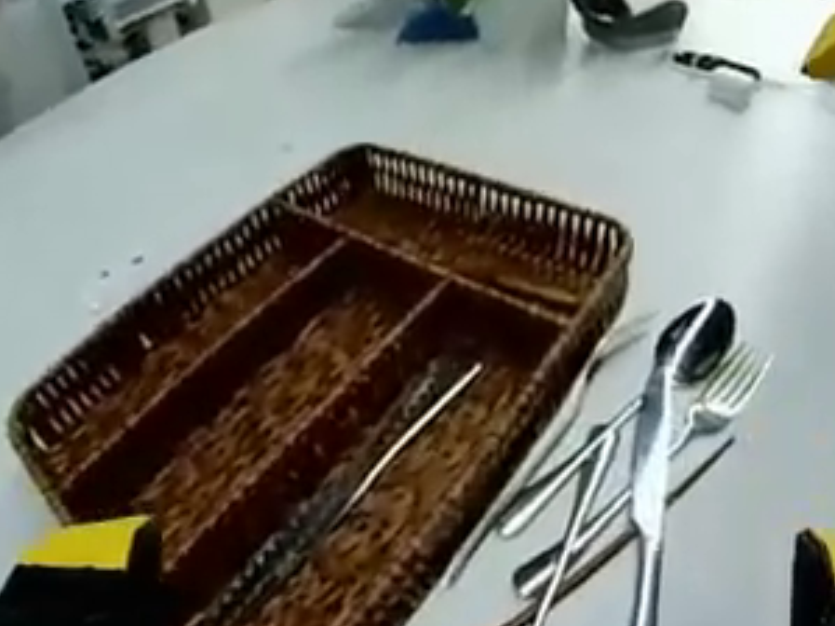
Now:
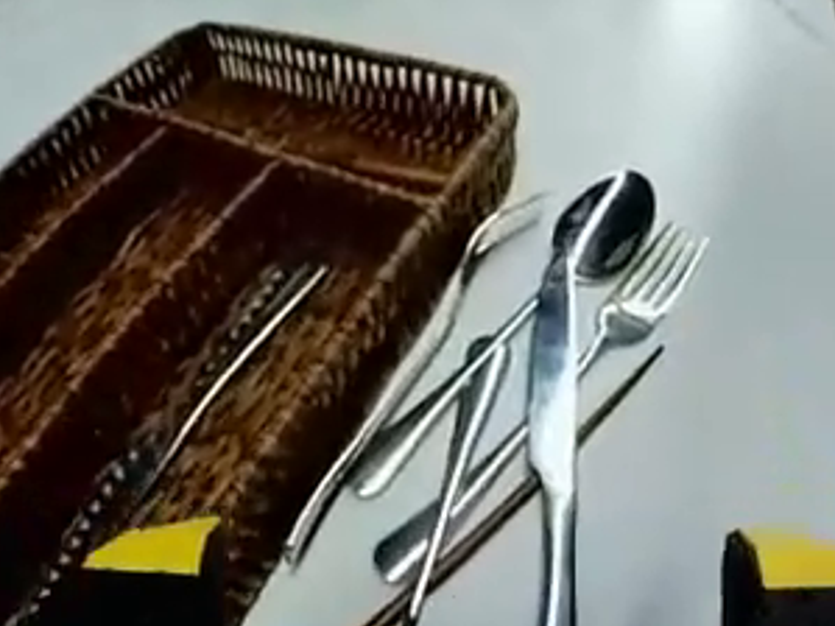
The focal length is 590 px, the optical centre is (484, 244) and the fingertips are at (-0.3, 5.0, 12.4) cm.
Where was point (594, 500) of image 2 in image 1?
[676, 546]
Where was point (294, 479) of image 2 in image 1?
[464, 520]
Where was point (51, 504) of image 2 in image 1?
[257, 529]
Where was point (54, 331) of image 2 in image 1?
[244, 393]
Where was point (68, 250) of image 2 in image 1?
[260, 332]
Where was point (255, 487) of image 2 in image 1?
[444, 523]
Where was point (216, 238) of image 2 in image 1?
[399, 339]
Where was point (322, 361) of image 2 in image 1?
[491, 437]
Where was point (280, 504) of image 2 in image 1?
[452, 537]
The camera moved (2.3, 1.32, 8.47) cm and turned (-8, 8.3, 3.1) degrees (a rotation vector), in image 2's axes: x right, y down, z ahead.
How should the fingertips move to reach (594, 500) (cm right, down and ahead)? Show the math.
Same point in image 1: (676, 546)
Lens distortion: too large to triangulate
Depth ≈ 20.6 cm
Right of the camera ≈ 4.2 cm
Down from the camera ≈ 9.7 cm
From the fingertips = (right, down, depth) - fingertips = (4.2, 9.7, 20.6) - (-0.3, 5.0, 12.4) = (4.5, 4.7, 8.2) cm
Would closing now pinch that exact spot? no
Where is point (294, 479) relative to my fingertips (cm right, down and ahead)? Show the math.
Same point in image 1: (464, 520)
Lens distortion: too large to triangulate
Depth ≈ 18.2 cm
Right of the camera ≈ -6.5 cm
Down from the camera ≈ 8.0 cm
From the fingertips = (right, down, depth) - fingertips = (-6.5, 8.0, 18.2) - (-0.3, 5.0, 12.4) = (-6.2, 3.0, 5.8) cm
Would closing now pinch that exact spot? no
